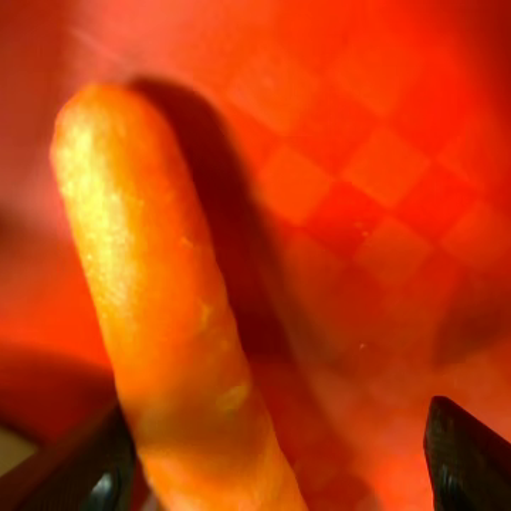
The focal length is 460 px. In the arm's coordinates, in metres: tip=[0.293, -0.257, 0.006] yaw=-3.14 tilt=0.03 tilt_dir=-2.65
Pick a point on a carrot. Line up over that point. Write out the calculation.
Carrot: at (216, 466)
Where the gripper would land: (279, 419)
Error right in the picture ≈ -0.011 m
Error up in the picture ≈ 0.001 m
Picture right, in the arm's axes = (cos(yaw), sin(yaw)) = (cos(-3.14), sin(-3.14)) = (-1.000, -0.002)
Picture up, in the arm's axes = (-sin(yaw), cos(yaw)) = (0.002, -1.000)
Move = error right × picture right + error up × picture up = -0.011 × (-1.000, -0.002) + 0.001 × (0.002, -1.000) = (0.011, -0.001) m
New position = tip + move = (0.293, -0.257) + (0.011, -0.001) = (0.304, -0.258) m
Length of the move = √(0.011² + (-0.001)²) = 0.011 m
Lined up already (within 0.02 m)? 0.011 < 0.02, so yes
